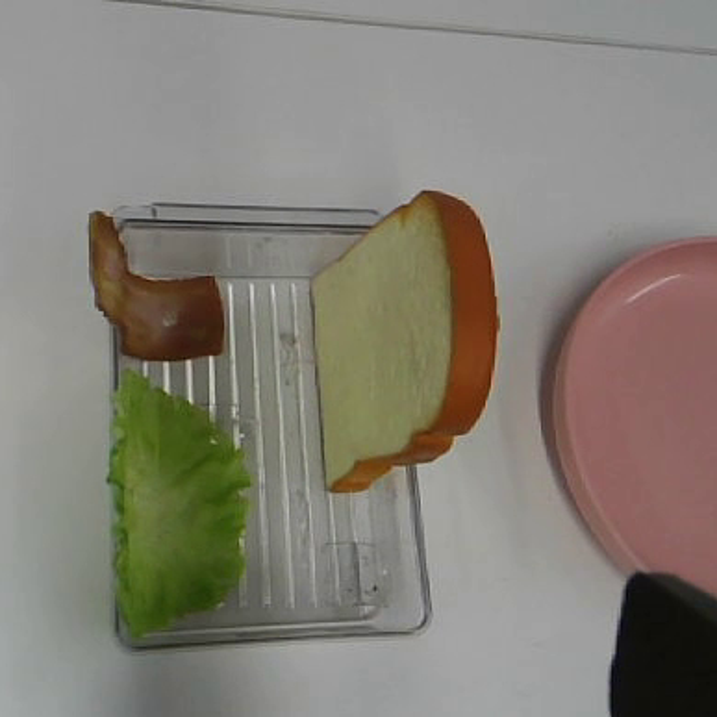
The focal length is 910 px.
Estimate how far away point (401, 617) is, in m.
0.433
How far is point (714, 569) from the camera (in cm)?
46.2
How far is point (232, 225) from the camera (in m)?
0.420
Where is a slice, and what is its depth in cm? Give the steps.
Position in the image: (404, 304)
Endpoints: (397, 210), (416, 461)
Apparent size = sqrt((416 - 397)**2 + (461 - 210)**2) = 252 px
True size ~ 10.2 cm
Depth = focal length * true size / apparent size = 910 * 10.2 / 252 = 36.8 cm
